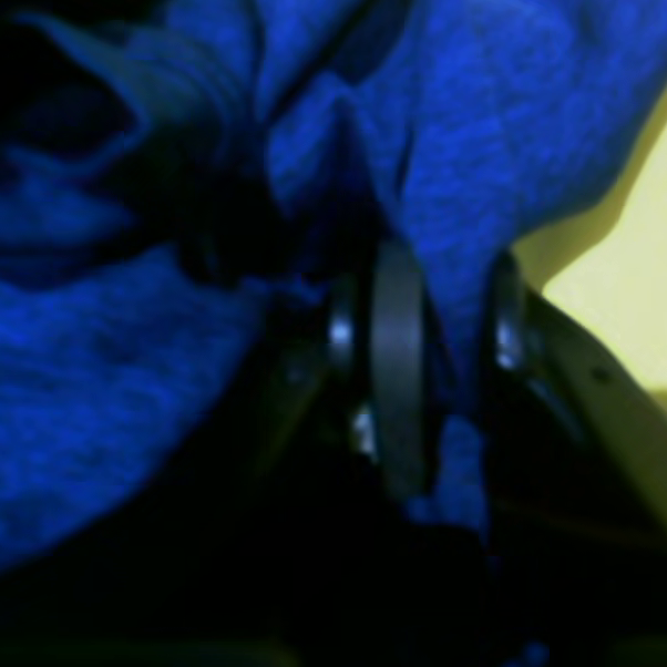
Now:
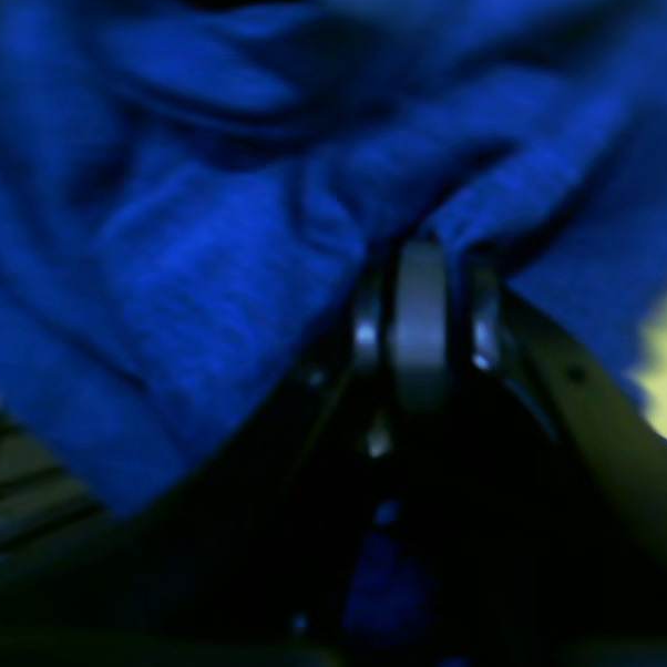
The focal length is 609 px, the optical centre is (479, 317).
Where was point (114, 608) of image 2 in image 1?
on the gripper
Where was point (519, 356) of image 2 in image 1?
on the gripper
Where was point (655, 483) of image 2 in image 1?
on the gripper
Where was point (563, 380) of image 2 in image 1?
on the gripper
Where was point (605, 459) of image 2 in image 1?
on the gripper
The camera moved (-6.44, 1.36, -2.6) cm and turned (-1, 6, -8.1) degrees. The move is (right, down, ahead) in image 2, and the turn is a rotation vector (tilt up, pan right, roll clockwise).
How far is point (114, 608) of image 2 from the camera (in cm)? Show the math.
Match in image 1: it moves with the camera, so can't triangulate
Depth ~ 4.7 cm
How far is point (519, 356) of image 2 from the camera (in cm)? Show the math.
Match in image 1: it moves with the camera, so can't triangulate
Depth ~ 8.9 cm
